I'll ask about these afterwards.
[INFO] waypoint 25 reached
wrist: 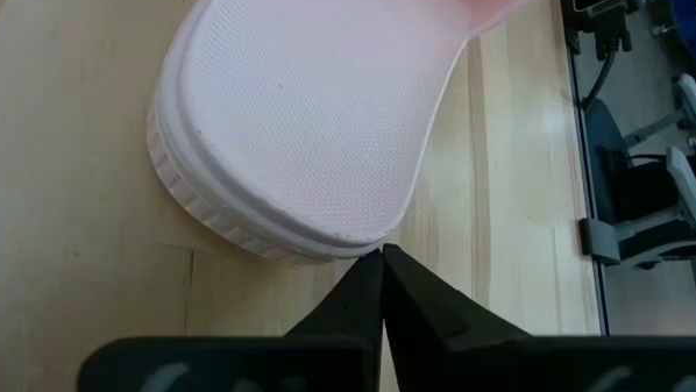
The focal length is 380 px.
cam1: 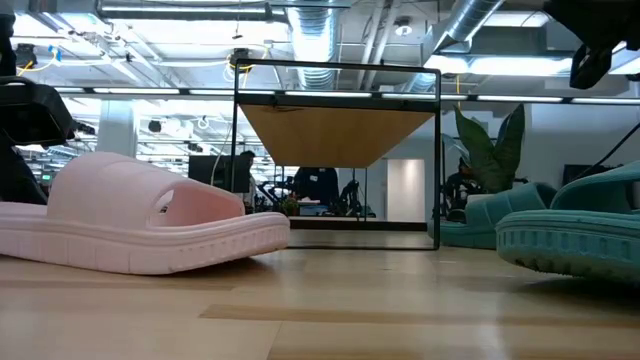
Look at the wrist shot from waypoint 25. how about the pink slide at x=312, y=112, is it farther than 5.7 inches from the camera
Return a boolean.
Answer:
False
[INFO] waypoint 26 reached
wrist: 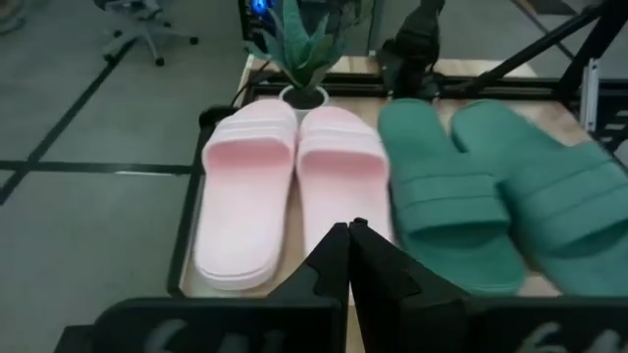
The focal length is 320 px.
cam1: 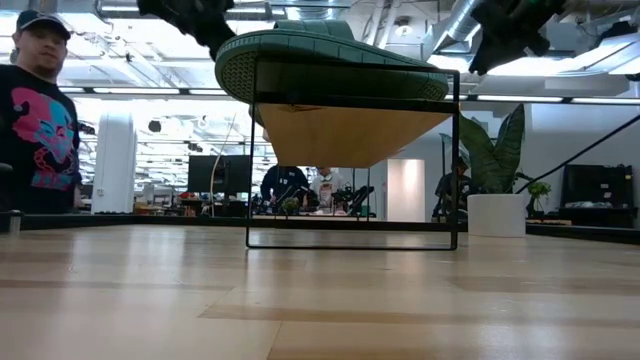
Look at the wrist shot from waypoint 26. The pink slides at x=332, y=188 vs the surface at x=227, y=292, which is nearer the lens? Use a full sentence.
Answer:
Between the pink slides at x=332, y=188 and the surface at x=227, y=292, the one that comes first in depth is the surface at x=227, y=292.
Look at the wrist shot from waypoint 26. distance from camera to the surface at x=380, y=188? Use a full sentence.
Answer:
The surface at x=380, y=188 appears at a camera distance of 12.9 inches.
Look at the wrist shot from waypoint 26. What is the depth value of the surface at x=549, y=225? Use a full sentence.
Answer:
From where the picture was taken, the surface at x=549, y=225 is about 10.8 inches away.
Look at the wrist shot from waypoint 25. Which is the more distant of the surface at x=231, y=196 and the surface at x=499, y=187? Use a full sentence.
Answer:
Out of the surface at x=231, y=196 and the surface at x=499, y=187, the one further from the camera is the surface at x=499, y=187.
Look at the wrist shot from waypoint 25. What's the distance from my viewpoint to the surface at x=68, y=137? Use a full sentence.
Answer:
The distance between the lens and the surface at x=68, y=137 is 3.6 inches.
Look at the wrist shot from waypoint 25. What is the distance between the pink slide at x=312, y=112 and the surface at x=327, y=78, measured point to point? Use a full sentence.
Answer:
A string stretched from the pink slide at x=312, y=112 to the surface at x=327, y=78 would measure 0.6 inches.
